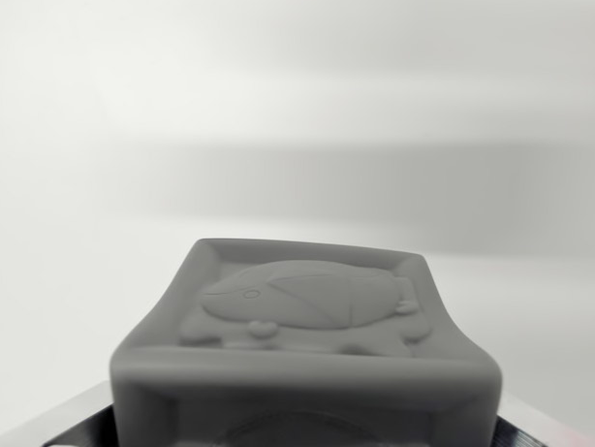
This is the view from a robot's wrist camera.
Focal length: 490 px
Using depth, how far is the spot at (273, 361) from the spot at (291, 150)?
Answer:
0.190 metres
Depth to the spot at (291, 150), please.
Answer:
0.254 metres
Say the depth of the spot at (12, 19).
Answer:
0.242 metres
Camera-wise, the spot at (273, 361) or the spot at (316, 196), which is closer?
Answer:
the spot at (273, 361)
